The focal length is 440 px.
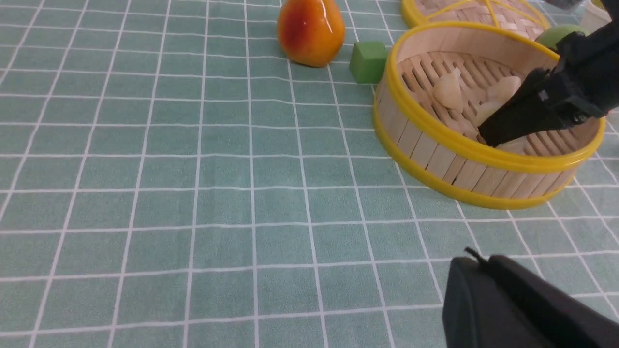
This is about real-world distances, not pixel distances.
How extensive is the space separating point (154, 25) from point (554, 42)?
18.82 inches

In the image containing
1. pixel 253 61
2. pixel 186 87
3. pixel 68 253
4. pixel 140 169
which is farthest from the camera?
pixel 253 61

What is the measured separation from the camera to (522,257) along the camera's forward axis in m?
0.379

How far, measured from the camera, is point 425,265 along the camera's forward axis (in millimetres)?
360

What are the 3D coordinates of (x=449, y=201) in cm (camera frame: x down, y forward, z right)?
(2.1, 41.0, 12.8)

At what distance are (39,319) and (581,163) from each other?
0.444 meters

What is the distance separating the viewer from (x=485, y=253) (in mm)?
377

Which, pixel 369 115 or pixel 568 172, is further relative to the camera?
pixel 369 115

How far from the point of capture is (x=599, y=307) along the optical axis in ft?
1.172

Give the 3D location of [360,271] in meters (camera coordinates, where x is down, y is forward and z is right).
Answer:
(0.074, 0.348, 0.038)

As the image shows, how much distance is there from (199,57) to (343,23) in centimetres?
16.8

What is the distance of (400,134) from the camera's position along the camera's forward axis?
1.364ft

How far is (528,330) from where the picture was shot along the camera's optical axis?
0.079m

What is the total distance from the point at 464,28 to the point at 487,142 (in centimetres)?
16.7

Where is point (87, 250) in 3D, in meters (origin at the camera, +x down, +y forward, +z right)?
(0.053, 0.329, -0.168)

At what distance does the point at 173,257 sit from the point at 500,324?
0.958ft

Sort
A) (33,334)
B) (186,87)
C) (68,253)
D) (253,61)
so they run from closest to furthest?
(33,334)
(68,253)
(186,87)
(253,61)

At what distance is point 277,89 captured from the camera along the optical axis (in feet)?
1.590

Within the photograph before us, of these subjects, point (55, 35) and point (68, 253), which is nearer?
point (68, 253)

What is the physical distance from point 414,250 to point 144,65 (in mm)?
347

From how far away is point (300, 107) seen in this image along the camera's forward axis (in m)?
0.470

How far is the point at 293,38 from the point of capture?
0.482 m

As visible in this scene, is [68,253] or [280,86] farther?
[280,86]
